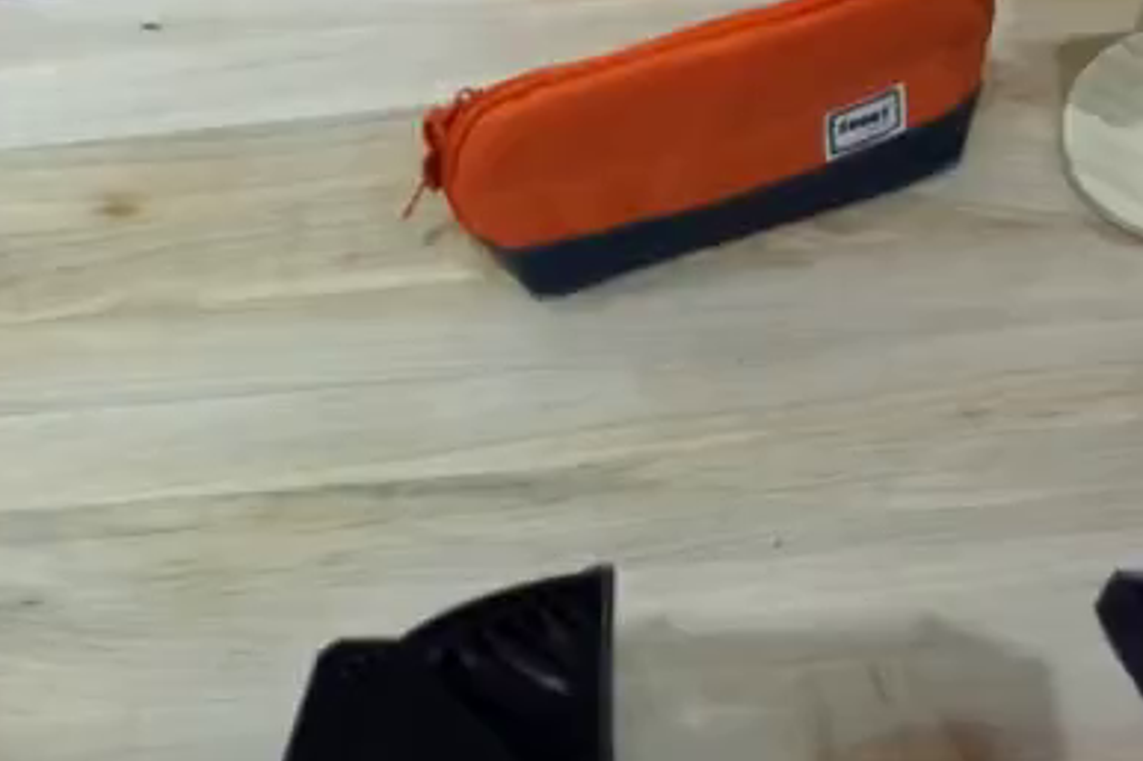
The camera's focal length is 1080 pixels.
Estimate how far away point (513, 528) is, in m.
0.47
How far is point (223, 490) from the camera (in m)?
0.49
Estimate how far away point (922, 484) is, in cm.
45.9
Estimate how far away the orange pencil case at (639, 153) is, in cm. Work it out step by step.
Actual span ≈ 22.9 cm
Edges: (454, 211), (983, 47)
Span in pixels = √((983 − 454)² + (211 − 47)²) = 554 px
Depth = focal length × actual span / span in pixels = 1080 × 22.9 / 554 = 44.6 cm
